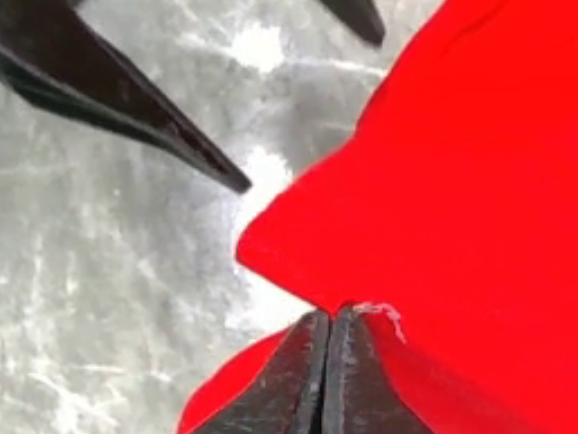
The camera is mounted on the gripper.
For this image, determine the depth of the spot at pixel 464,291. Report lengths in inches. That's 14.4 inches.
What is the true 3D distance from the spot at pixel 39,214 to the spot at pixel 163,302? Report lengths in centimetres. It comes to 8.1 centimetres.
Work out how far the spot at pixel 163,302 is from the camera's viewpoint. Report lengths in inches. Its depth is about 16.9 inches.
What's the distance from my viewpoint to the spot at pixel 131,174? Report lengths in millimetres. Around 445 millimetres.
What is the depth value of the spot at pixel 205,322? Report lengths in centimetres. I'd estimate 42.2 centimetres.
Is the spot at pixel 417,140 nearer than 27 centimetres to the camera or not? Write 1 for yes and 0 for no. 0
